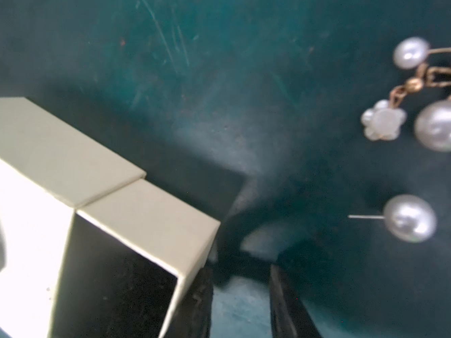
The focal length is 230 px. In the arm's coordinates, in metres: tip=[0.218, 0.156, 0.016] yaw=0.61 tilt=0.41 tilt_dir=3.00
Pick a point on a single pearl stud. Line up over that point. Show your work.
Single pearl stud: at (410, 218)
Where the gripper would land: (237, 270)
Error right in the picture ≈ 0.059 m
Error up in the picture ≈ 0.036 m
Picture right, in the arm's axes = (cos(yaw), sin(yaw)) = (cos(0.61), sin(0.61)) = (0.820, 0.573)
Picture up, in the arm's axes = (-sin(yaw), cos(yaw)) = (-0.573, 0.820)
Move = error right × picture right + error up × picture up = 0.059 × (0.820, 0.573) + 0.036 × (-0.573, 0.820) = (0.028, 0.063) m
New position = tip + move = (0.218, 0.156) + (0.028, 0.063) = (0.246, 0.219) m
Distance to move = √(0.028² + 0.063²) = 0.069 m
Lined up before moving (within 0.02 m)? 0.069 ≥ 0.02, so no
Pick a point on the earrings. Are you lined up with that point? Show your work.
Earrings: at (447, 126)
Where the gripper would land: (237, 270)
Error right in the picture ≈ 0.065 m
Error up in the picture ≈ 0.063 m
Picture right, in the arm's axes = (cos(yaw), sin(yaw)) = (cos(0.61), sin(0.61)) = (0.820, 0.573)
Picture up, in the arm's axes = (-sin(yaw), cos(yaw)) = (-0.573, 0.820)
Move = error right × picture right + error up × picture up = 0.065 × (0.820, 0.573) + 0.063 × (-0.573, 0.820) = (0.017, 0.089) m
New position = tip + move = (0.218, 0.156) + (0.017, 0.089) = (0.235, 0.245) m
Distance to move = √(0.017² + 0.089²) = 0.091 m
Lined up (within 0.02 m)? 0.091 ≥ 0.02, so no
